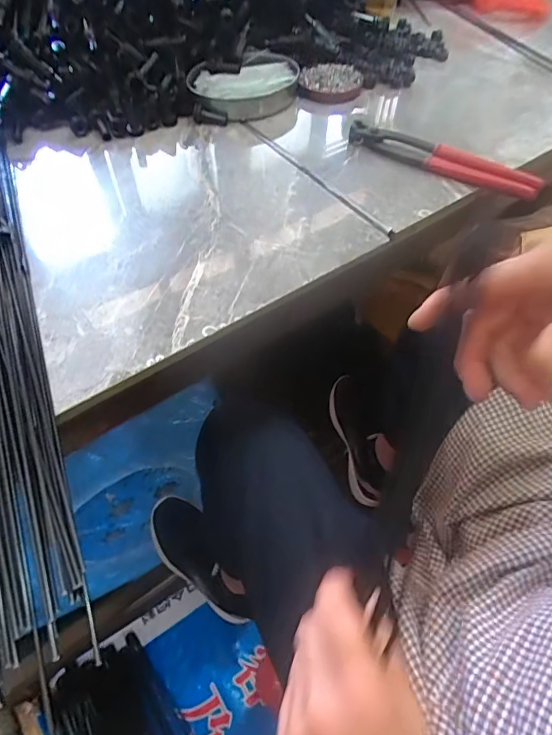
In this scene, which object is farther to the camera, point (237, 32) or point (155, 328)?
point (237, 32)

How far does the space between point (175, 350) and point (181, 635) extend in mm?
765

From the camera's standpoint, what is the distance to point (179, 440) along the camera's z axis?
43.04 inches

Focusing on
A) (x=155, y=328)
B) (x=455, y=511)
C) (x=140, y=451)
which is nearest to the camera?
(x=155, y=328)

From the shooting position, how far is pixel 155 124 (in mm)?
502

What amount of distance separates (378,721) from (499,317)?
213 mm

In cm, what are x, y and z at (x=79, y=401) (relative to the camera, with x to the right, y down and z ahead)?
(-13.5, 2.4, 30.7)

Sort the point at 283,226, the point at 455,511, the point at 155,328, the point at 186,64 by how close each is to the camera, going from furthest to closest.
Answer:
the point at 186,64, the point at 455,511, the point at 283,226, the point at 155,328

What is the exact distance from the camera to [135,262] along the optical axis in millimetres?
384

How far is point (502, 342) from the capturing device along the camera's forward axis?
0.268 meters

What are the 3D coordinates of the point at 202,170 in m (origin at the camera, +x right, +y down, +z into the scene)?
(-0.076, -0.205, 0.464)

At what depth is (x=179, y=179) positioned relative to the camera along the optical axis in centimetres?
45.8

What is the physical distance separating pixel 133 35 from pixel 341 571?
24.20 inches

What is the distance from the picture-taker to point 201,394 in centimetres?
113.2

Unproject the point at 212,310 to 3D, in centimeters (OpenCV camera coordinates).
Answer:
(-5.1, -4.6, 35.6)

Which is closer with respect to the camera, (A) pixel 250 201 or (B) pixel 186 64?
(A) pixel 250 201

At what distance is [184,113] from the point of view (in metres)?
0.508

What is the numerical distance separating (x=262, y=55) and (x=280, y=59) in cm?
2.5

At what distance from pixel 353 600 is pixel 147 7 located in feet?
2.106

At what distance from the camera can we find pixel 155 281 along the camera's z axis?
1.231 ft

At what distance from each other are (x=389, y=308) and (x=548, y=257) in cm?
85.4

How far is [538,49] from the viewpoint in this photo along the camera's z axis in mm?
632

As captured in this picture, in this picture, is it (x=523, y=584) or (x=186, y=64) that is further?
(x=186, y=64)
